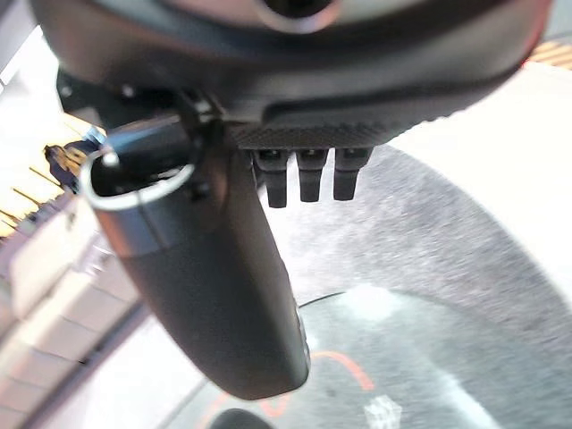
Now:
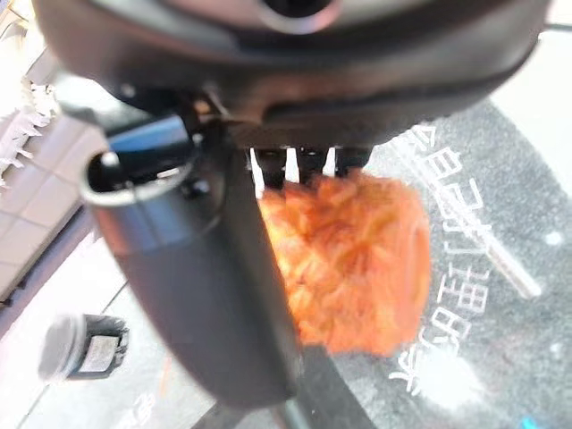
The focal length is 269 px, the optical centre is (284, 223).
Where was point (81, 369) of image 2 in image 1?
out of view
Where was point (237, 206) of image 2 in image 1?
on the gripper
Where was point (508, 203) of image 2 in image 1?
out of view
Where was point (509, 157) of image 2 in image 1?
out of view
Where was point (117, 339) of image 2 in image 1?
out of view
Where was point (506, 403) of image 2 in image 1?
out of view
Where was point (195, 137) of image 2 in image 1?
on the gripper
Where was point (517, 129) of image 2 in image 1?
out of view
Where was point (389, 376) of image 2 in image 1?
out of view
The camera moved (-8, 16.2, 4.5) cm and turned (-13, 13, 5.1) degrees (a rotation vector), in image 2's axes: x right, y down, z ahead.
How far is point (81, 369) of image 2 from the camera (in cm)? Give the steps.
Match in image 1: out of view, so can't triangulate
Estimated depth: about 22.6 cm
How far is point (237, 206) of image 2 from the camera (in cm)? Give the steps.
Match in image 1: it moves with the camera, so can't triangulate
Estimated depth: about 5.5 cm
